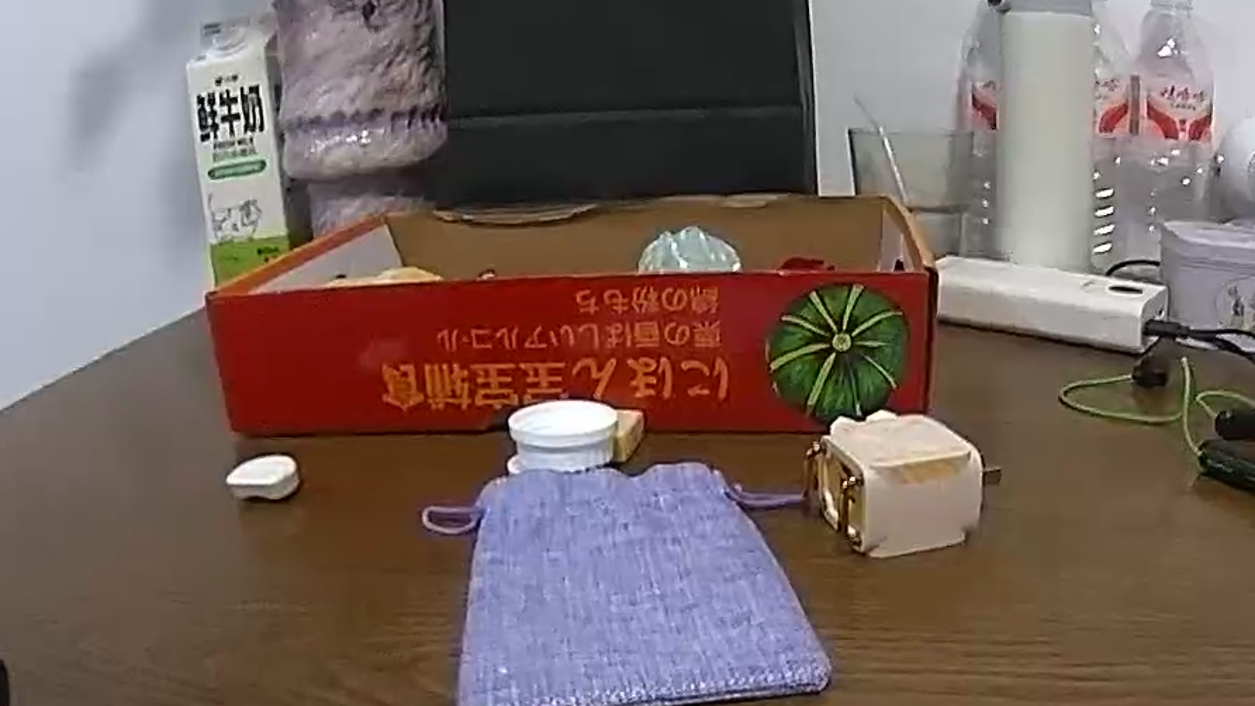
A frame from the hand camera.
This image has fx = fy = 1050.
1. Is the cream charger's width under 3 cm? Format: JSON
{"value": false}
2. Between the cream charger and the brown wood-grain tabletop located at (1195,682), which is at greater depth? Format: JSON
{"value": "cream charger"}
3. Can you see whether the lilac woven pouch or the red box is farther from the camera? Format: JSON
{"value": "red box"}
